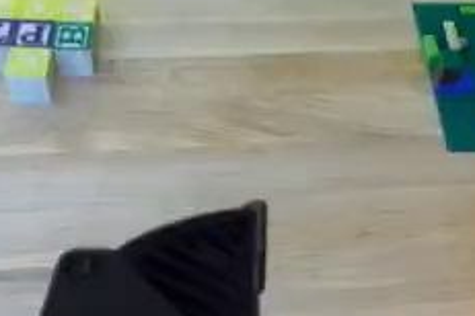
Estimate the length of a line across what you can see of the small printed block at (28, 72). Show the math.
Physical span: about 4.1 cm
Opposite edges: (28, 48), (28, 103)
Apparent span = 103 - 48 = 55 px
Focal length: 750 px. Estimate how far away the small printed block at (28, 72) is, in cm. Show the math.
Distance = focal length * physical span / apparent span = 750 * 4.1 / 55 = 55.9 cm
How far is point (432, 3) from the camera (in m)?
0.66
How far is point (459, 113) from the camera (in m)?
0.59
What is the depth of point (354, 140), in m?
0.57
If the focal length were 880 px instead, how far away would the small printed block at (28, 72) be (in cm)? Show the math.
Distance = focal length * physical span / apparent span = 880 * 4.1 / 55 = 65.6 cm
